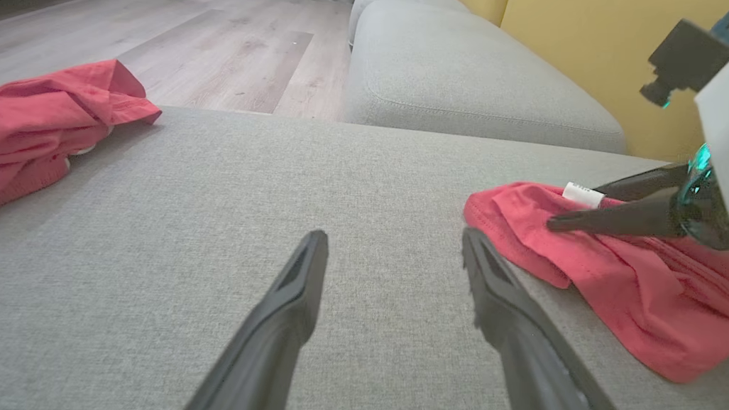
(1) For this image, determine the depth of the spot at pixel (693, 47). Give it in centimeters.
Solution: About 16 cm from the camera.
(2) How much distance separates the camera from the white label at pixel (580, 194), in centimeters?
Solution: It's 24 cm away.
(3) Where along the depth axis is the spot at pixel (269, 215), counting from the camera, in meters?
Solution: 0.27 m, roughly.
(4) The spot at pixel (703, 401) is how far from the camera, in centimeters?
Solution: Roughly 18 cm from the viewpoint.
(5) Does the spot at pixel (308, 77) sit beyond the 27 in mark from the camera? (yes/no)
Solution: yes
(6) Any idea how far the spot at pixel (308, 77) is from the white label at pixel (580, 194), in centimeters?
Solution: They're about 154 cm apart.
